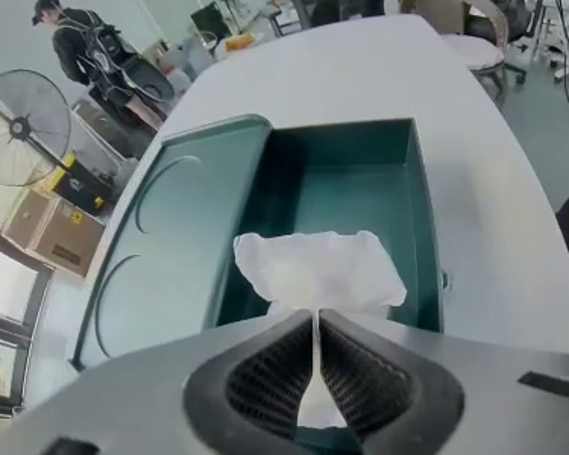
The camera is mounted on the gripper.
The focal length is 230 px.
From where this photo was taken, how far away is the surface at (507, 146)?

16.3 cm

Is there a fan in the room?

Yes, on the left.

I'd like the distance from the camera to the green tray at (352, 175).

21.3 cm

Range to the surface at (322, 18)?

73.0 cm

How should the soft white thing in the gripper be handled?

Pinch it gently and move it slowly, since it looks thin and could tear or snag.

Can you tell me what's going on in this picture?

A gripper holds a crumpled white tissue or cloth over an open dark green box on a white table, with a person wearing a backpack in the room behind.

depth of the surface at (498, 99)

81.8 cm

